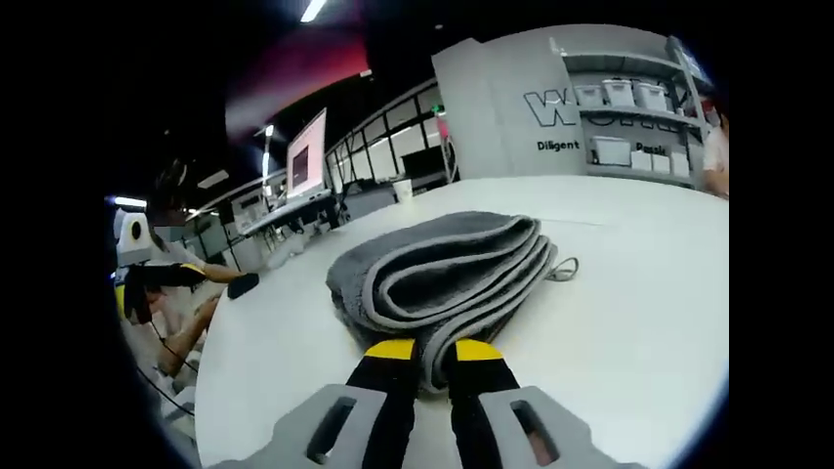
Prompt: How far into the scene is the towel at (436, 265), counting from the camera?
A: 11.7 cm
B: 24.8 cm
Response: A

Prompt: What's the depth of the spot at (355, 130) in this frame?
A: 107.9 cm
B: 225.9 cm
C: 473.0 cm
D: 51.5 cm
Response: C

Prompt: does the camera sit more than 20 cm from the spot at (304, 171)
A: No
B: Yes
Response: B

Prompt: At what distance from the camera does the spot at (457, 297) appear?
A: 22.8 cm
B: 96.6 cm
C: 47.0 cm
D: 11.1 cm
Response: D

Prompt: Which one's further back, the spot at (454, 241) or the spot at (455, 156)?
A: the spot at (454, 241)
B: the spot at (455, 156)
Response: B

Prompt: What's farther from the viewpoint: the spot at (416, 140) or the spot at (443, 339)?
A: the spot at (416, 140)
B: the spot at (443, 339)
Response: A

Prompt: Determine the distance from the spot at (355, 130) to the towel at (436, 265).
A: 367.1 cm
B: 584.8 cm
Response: B

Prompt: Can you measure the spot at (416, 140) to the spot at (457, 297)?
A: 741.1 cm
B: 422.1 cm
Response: B

